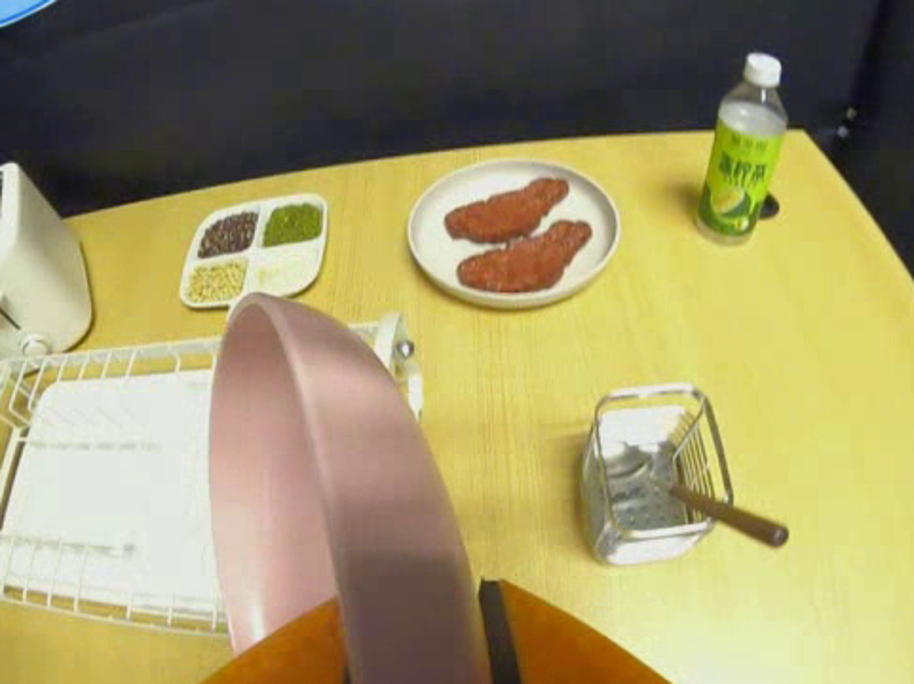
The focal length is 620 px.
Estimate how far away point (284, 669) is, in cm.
9.8
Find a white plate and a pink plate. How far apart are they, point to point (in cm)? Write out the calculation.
White plate: at (495, 177), depth ≈ 63.4 cm
Pink plate: at (325, 424), depth ≈ 10.5 cm
Gap across the image ≈ 22.9 cm
Depth gap = 63.4 - 10.5 = 52.9 cm
Straight-line distance = sqrt(gap across the image^2 + depth gap^2) = sqrt(22.9^2 + 52.9^2) = 57.6 cm
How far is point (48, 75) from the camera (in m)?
0.592
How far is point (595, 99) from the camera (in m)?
0.756
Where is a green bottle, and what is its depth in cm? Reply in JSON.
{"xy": [749, 133], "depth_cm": 44.5}
